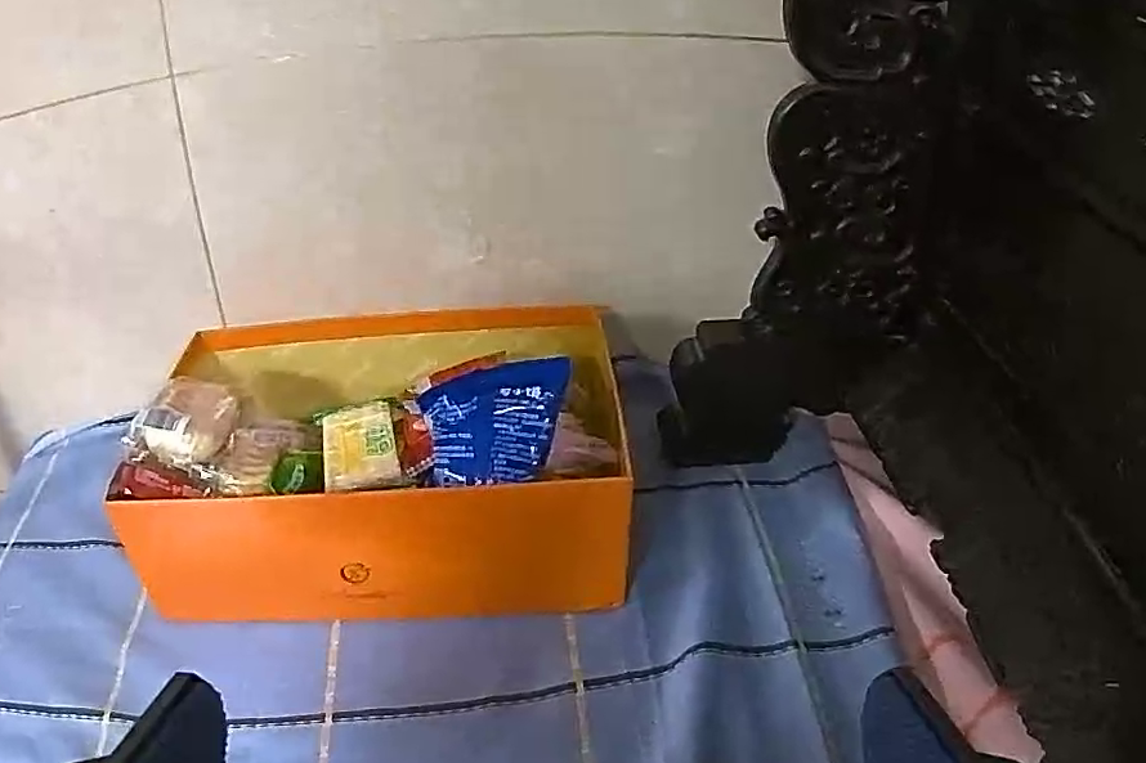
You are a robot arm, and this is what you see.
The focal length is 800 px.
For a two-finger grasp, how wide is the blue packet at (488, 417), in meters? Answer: Something like 0.074m.
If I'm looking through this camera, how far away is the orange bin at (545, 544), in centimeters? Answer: Close to 46.7cm.
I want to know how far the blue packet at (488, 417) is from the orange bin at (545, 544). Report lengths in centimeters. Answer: I get 8.3cm.
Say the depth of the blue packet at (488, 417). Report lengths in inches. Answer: Somewhere near 17.7in.
